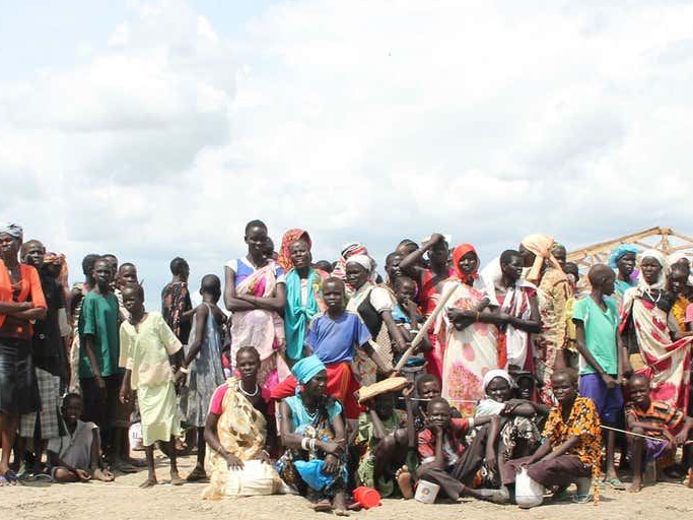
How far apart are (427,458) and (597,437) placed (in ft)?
4.19

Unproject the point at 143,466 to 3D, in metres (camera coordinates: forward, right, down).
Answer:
(10.39, -1.89, 1.92)

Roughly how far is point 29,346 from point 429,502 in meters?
3.46

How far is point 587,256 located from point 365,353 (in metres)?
6.84

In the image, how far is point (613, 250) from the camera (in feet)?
47.5

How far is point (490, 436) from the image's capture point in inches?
326

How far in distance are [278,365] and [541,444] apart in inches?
84.2

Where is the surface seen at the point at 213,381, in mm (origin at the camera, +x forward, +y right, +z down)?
(9529, -1127, 1030)

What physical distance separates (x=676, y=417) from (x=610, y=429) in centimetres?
60

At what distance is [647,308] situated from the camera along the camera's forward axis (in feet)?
30.7

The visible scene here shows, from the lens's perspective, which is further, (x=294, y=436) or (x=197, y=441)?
(x=197, y=441)

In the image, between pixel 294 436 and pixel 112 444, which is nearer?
pixel 294 436

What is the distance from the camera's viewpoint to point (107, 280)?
9.71 meters

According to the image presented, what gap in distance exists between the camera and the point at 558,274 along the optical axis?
9917 mm

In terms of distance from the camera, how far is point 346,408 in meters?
8.35

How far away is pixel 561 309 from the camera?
9.72 m

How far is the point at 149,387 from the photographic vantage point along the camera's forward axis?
904 centimetres

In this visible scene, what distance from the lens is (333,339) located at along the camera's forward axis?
333 inches

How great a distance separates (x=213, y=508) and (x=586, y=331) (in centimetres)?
354

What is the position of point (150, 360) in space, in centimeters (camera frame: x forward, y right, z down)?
(911, -159, 81)

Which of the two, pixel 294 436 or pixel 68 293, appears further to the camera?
pixel 68 293
